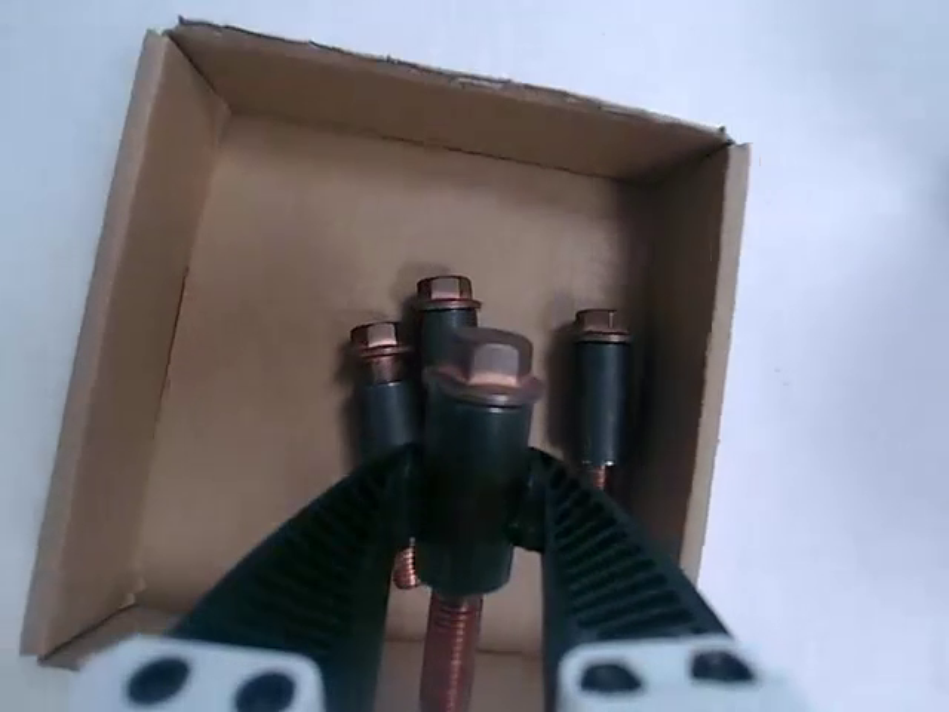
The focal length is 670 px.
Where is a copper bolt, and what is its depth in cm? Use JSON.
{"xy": [452, 616], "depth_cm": 13.1}
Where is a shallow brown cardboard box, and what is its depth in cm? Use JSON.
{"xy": [298, 178], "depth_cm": 21.3}
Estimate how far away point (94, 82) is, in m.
0.213
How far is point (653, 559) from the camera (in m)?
0.097
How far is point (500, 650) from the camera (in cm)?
20.7
